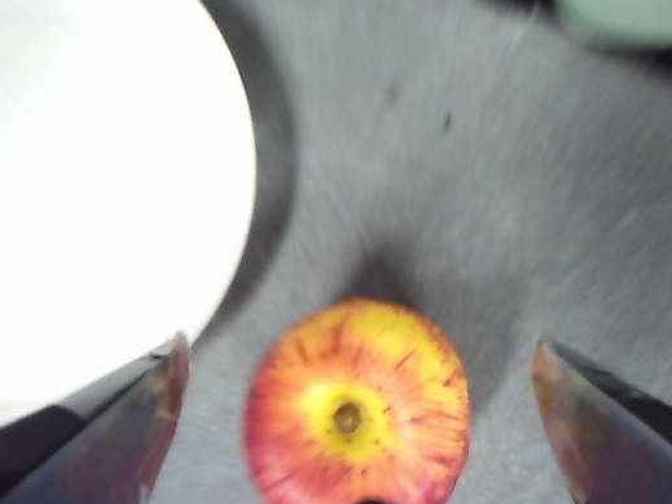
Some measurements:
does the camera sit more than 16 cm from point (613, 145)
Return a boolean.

True

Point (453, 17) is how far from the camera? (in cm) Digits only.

23.2

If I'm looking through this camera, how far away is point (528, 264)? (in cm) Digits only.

22.1

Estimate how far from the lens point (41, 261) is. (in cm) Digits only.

22.8

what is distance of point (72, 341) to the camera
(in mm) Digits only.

223

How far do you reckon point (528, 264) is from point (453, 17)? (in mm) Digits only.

104

